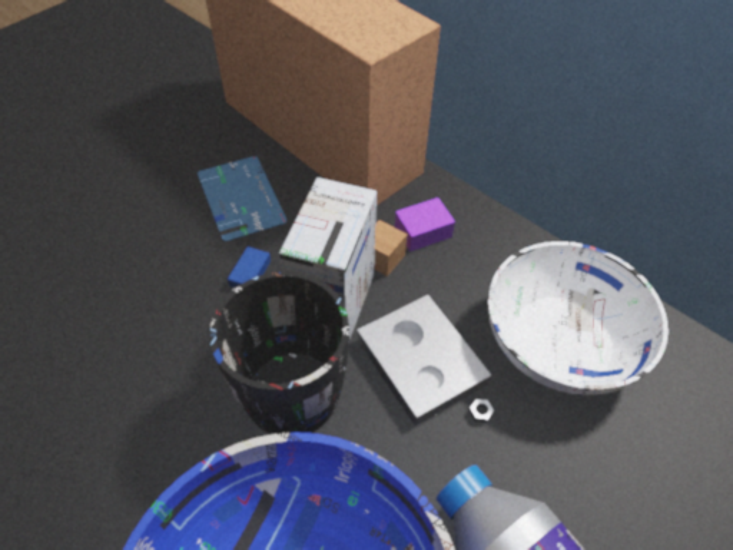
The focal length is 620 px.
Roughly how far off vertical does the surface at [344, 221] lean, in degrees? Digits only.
90
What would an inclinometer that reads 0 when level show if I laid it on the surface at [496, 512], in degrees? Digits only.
36
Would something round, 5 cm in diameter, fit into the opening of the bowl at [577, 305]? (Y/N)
Y
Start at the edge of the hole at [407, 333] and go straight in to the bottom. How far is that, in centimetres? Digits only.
1
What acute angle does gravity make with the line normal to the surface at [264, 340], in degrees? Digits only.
83
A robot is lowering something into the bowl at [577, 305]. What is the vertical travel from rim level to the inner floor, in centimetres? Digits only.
4
